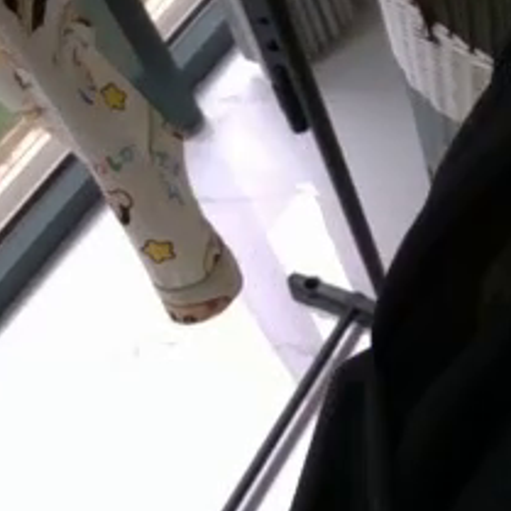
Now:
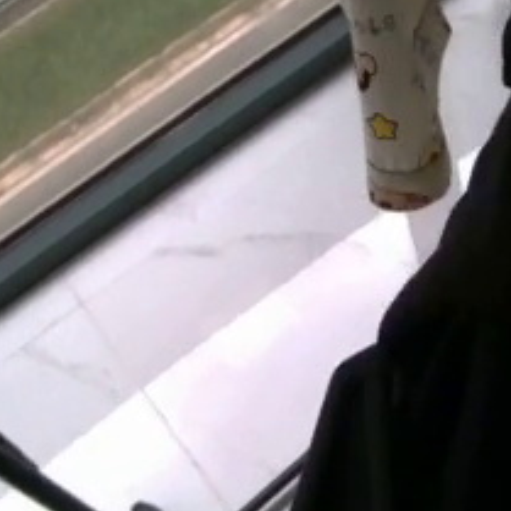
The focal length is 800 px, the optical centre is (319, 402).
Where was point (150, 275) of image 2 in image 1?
[5, 409]
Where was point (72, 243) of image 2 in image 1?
out of view
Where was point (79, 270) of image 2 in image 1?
out of view
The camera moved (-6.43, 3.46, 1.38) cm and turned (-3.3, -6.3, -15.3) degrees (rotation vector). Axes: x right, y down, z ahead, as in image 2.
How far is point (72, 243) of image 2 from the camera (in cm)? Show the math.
Same point in image 1: out of view, so can't triangulate
Depth ≈ 149.6 cm
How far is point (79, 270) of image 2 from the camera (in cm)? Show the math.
Same point in image 1: out of view, so can't triangulate
Depth ≈ 151.0 cm
